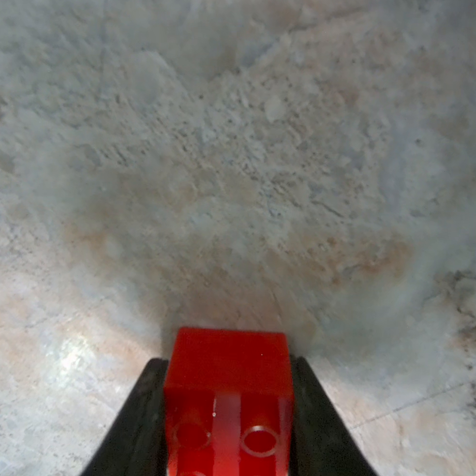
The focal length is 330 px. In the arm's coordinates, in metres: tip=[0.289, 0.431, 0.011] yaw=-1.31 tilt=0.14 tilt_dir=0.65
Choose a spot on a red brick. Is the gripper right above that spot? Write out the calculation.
Red brick: at (229, 400)
Where the gripper would land: (224, 376)
Gap right in the image ≈ 0.003 m
Gap up in the image ≈ 0.010 m (measured parallel to the ground, though from here the point appears below the landing spot)
Image right, in the arm's axes = (cos(yaw), sin(yaw)) = (cos(-1.31), sin(-1.31)) = (0.258, -0.966)
Image up, in the arm's axes = (-sin(yaw), cos(yaw)) = (0.966, 0.258)
Move = gap right · image right + gap up · image up = 0.003 · (0.258, -0.966) + 0.010 · (0.966, 0.258) = (0.010, 0.000) m
Goal = tip + move = (0.289, 0.431) + (0.010, 0.000) = (0.299, 0.431) m
Distance to move = √(0.010² + 0.000²) = 0.010 m
Lined up (within 0.02 m)? 0.010 < 0.02, so yes
